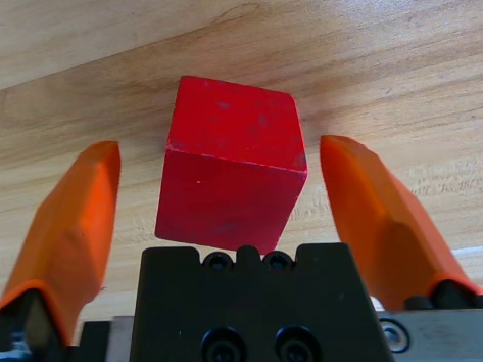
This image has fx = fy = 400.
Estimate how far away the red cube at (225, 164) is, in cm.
11.1
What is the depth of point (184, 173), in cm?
11.5
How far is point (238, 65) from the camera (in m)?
0.136
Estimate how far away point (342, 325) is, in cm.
6.7
